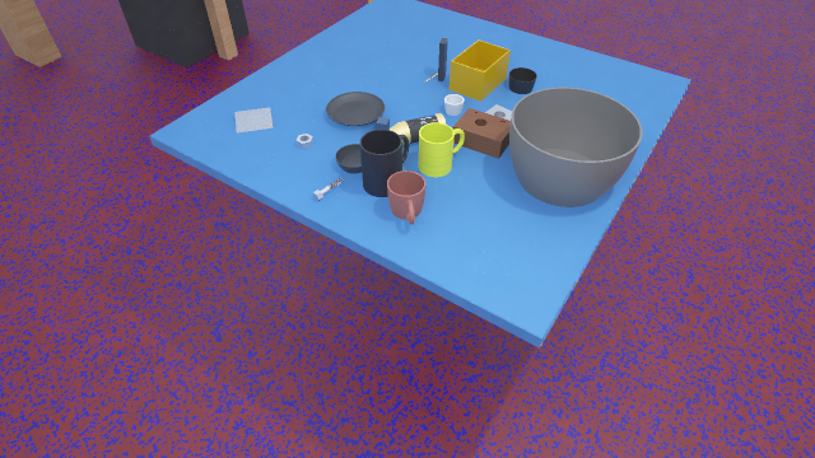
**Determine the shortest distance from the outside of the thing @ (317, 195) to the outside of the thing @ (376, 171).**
4 cm

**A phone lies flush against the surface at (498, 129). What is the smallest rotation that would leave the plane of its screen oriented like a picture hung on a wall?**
89 degrees

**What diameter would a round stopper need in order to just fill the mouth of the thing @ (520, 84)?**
7 cm

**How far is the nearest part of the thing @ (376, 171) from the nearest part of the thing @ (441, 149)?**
2 cm

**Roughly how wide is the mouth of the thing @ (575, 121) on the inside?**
23 cm

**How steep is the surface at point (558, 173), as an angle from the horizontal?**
85 degrees

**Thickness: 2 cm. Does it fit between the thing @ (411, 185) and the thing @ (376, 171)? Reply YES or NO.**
NO

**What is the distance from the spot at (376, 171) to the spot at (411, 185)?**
8 cm

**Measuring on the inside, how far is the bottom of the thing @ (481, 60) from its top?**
8 cm

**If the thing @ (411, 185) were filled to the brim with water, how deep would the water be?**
6 cm

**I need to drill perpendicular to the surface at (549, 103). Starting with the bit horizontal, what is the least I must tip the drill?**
4 degrees

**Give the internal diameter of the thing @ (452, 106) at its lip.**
4 cm

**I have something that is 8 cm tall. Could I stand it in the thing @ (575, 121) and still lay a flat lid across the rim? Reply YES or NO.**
YES

